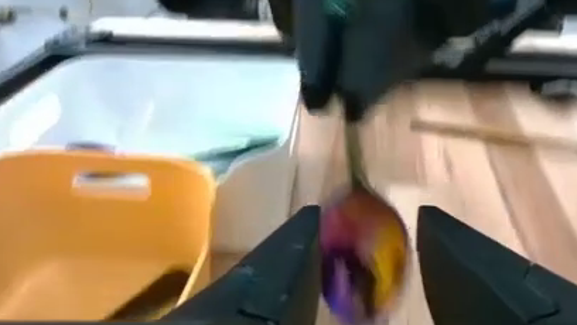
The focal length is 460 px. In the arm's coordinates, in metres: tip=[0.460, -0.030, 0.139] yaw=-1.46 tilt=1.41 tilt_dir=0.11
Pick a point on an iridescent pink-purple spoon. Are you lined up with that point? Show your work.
Iridescent pink-purple spoon: at (364, 260)
Going straight down, the gripper lands at: (372, 262)
Gap right in the picture ~ -0.002 m
Gap up in the picture ~ 0.000 m
Picture right, in the arm's axes = (cos(yaw), sin(yaw)) = (cos(-1.46), sin(-1.46)) = (0.111, -0.994)
Picture up, in the arm's axes = (-sin(yaw), cos(yaw)) = (0.994, 0.111)
Move = gap right * picture right + gap up * picture up = -0.002 * (0.111, -0.994) + 0.000 * (0.994, 0.111) = (0.000, 0.002) m
Target = tip + move = (0.460, -0.030) + (0.000, 0.002) = (0.460, -0.028) m
Length of the move = sqrt(0.000**2 + 0.002**2) = 0.002 m
Lined up (within 0.02 m)? 0.002 < 0.02, so yes
